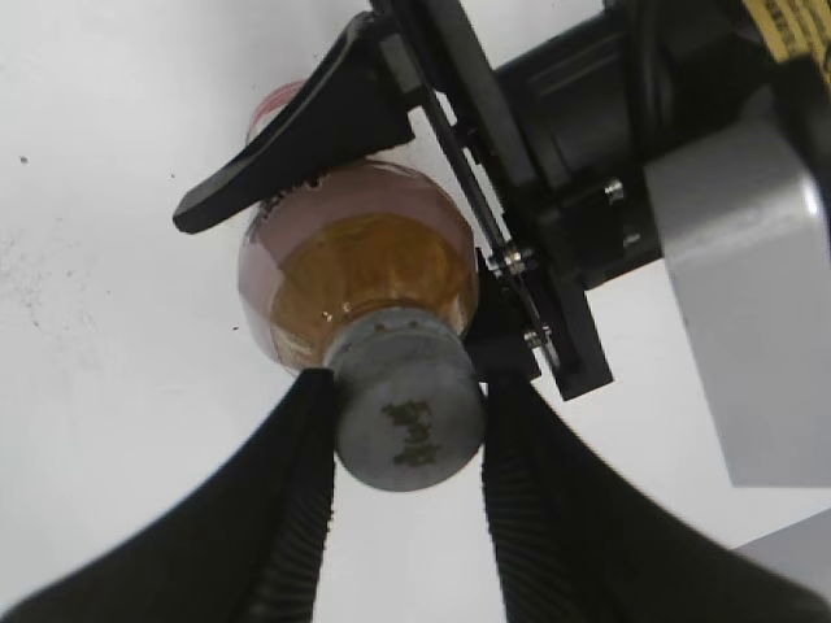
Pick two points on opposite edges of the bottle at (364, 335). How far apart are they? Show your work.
Real span ≈ 4.8 cm
Endpoints: (291, 369), (475, 284)
Apparent span = √((475 − 291)² + (369 − 284)²) = 203 px
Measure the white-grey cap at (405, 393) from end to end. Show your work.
Real span ≈ 3.4 cm
Endpoints: (395, 308), (417, 489)
Apparent span = √((417 − 395)² + (489 − 308)²) = 182 px
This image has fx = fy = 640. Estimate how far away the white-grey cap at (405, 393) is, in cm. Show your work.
Distance = focal length × real span ÷ apparent span = 640 × 3.4 ÷ 182 = 12.0 cm
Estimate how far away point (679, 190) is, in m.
0.096
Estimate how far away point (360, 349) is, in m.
0.116
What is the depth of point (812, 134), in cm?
8.9
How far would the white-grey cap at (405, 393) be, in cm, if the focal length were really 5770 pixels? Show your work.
Distance = focal length × real span ÷ apparent span = 5770 × 3.4 ÷ 182 = 107.8 cm
